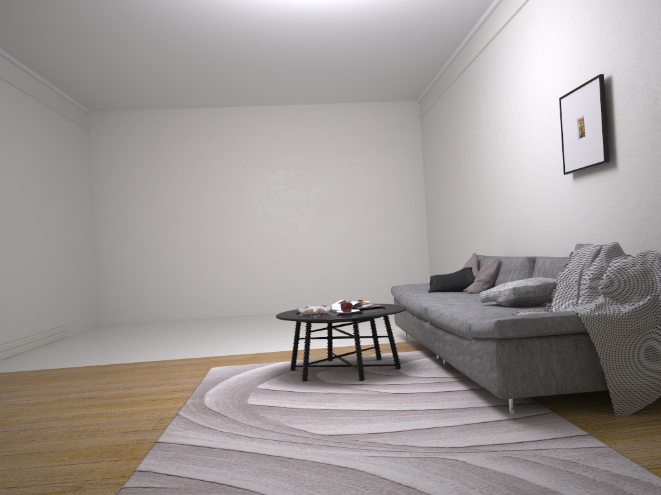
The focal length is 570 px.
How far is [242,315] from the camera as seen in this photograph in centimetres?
875

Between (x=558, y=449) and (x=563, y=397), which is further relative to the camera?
(x=563, y=397)

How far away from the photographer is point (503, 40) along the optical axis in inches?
215

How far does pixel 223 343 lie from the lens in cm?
593

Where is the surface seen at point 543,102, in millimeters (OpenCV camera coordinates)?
(1558, -1195, 4696)

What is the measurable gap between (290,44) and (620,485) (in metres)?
5.60

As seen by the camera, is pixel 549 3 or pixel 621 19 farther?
pixel 549 3

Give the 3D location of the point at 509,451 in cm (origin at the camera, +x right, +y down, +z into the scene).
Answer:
(64, 83, 234)

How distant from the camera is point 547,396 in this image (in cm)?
316

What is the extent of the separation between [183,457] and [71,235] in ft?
20.1

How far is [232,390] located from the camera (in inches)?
146

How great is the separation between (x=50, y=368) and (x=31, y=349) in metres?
1.66

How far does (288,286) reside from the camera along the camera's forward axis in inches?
349

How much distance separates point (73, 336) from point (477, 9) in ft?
20.4

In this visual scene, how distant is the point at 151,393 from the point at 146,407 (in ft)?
1.21

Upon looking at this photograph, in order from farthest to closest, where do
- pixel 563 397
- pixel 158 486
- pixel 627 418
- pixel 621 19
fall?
pixel 621 19 → pixel 563 397 → pixel 627 418 → pixel 158 486

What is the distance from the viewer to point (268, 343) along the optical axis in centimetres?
580

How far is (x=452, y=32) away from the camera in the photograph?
627 centimetres

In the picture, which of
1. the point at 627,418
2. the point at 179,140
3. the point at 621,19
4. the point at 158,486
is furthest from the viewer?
the point at 179,140

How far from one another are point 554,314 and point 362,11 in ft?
12.9

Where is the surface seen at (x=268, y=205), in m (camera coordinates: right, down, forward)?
(-1.32, -0.66, 8.84)

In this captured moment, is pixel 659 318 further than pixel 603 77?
No

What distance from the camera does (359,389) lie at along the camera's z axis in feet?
11.6
